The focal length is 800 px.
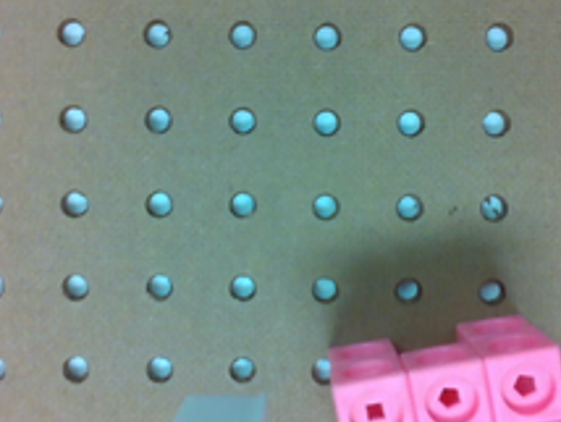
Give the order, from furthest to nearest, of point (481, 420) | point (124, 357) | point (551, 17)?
1. point (551, 17)
2. point (481, 420)
3. point (124, 357)

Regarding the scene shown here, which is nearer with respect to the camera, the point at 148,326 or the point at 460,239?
the point at 148,326

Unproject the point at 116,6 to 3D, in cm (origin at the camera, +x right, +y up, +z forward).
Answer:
(-4.8, 6.1, 24.1)

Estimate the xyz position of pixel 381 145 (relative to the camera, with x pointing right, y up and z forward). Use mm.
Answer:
(30, 20, 241)

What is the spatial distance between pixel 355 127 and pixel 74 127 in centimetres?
8.5

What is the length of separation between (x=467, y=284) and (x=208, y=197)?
0.08m

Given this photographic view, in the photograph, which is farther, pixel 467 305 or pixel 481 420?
pixel 467 305

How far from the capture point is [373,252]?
0.797ft

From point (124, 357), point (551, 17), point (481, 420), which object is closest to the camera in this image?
point (124, 357)

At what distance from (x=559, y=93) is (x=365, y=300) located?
3.33 inches

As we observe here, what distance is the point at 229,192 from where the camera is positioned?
0.798 feet

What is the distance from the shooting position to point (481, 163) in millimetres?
240

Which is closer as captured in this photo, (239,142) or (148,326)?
(148,326)

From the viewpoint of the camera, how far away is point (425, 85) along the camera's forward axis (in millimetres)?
239

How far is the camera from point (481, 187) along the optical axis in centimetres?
24.1

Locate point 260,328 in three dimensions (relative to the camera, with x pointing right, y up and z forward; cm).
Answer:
(-0.6, -3.6, 24.6)

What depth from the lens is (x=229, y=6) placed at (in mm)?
240

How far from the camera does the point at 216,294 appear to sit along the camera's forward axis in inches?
9.67

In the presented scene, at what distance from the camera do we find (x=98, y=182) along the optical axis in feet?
0.80

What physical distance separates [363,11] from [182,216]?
8.2 cm

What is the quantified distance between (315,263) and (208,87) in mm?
62

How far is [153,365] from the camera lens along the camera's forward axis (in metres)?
0.08

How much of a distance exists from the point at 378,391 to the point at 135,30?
12.6cm
